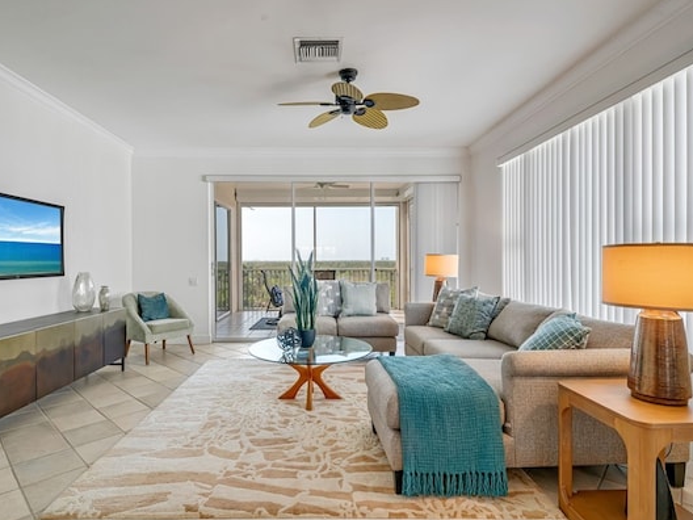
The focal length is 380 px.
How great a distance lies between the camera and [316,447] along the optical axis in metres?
2.37

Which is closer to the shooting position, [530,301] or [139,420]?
[139,420]

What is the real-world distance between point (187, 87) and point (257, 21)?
1.28 m

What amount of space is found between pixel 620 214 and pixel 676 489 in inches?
70.5

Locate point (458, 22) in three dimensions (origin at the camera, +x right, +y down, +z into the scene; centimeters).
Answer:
(73, -156, 258)

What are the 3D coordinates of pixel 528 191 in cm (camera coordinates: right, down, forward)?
(198, -75, 429)

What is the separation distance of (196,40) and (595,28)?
275cm

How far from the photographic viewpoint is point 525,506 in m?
1.86

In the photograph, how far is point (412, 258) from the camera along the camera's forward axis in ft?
19.5

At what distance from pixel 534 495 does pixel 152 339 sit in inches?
150

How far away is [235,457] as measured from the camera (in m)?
2.22

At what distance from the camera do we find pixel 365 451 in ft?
7.68

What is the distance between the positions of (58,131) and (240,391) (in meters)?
3.21

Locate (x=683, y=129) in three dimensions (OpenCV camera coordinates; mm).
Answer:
(2025, -786, 2435)

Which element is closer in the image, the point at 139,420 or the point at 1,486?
the point at 1,486

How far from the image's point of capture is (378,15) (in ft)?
8.06

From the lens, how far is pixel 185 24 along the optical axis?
8.15ft

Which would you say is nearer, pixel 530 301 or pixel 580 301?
pixel 580 301

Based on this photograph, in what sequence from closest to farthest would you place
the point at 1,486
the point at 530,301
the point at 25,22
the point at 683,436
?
the point at 683,436 < the point at 1,486 < the point at 25,22 < the point at 530,301

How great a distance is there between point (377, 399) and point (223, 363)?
8.92 feet

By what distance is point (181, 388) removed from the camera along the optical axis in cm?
343

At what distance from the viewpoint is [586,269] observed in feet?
11.0

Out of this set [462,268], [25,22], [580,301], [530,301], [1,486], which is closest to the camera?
[1,486]
